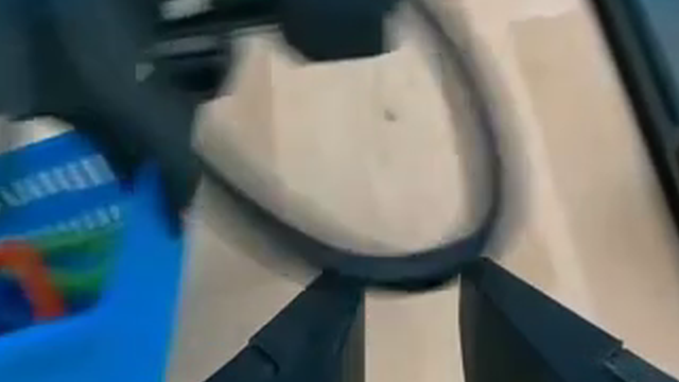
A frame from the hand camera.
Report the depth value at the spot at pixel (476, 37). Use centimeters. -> 39.3
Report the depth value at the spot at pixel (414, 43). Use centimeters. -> 39.5
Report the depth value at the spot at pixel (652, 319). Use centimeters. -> 31.3
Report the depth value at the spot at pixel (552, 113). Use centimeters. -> 36.5
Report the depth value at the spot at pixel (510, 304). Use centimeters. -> 8.7
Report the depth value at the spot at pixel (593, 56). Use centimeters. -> 38.0
